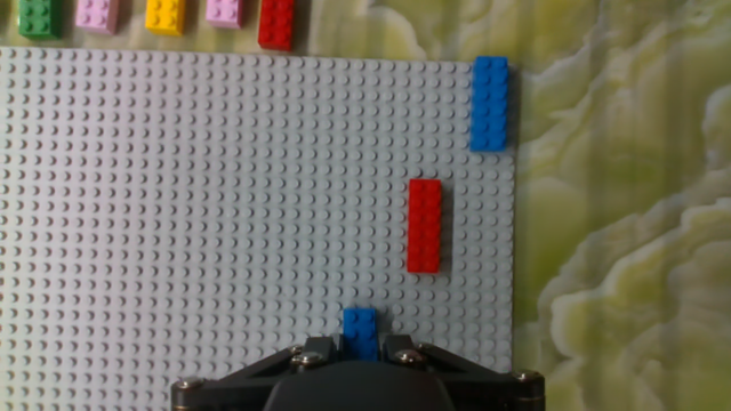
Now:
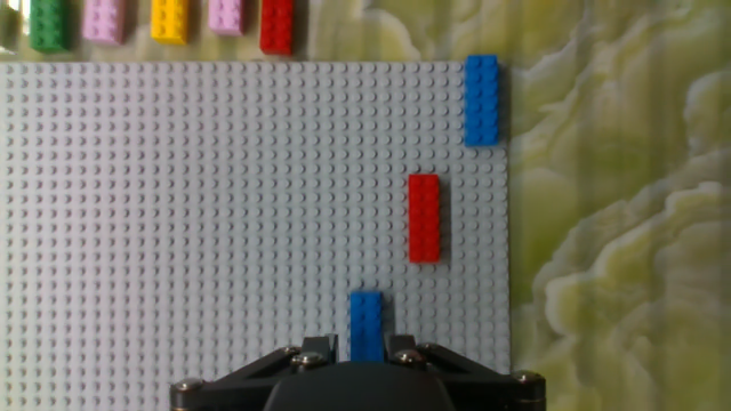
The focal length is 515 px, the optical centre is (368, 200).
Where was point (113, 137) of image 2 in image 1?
[101, 129]
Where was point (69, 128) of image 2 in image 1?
[55, 117]
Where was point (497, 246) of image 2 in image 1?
[501, 257]
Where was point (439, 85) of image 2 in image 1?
[445, 86]
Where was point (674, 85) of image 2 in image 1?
[692, 95]
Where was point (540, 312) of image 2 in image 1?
[545, 331]
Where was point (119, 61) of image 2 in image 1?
[112, 48]
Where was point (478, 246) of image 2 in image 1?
[480, 257]
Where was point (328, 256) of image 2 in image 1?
[321, 262]
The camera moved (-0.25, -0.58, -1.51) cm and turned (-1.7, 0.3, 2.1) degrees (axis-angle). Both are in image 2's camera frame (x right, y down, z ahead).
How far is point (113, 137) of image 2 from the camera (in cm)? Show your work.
Same point in image 1: (101, 129)
Lens distortion: small
Without the rotation = (101, 129) rotated by (1.7, -0.3, -2.1) degrees = (94, 123)
Shift in x = 94 - 113 = -19 px
Pixels from centre = 94 - 368 = -274 px
Depth = (focal length * move right - pixels from centre * move ahead) / shift = (515 * (-0.25) - (-274) * (-1.51)) / (-19) = (-128.75 - 413.74) / (-19) = -542.49 / (-19) = 28.6 cm
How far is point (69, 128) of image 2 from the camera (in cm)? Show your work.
Same point in image 1: (55, 117)
Lens distortion: small
Without the rotation = (55, 117) rotated by (1.7, -0.3, -2.1) degrees = (47, 113)
Shift in x = 47 - 69 = -22 px
Pixels from centre = 47 - 368 = -321 px
Depth = (focal length * move right - pixels from centre * move ahead) / shift = (515 * (-0.25) - (-321) * (-1.51)) / (-22) = (-128.75 - 484.71) / (-22) = -613.46 / (-22) = 27.9 cm
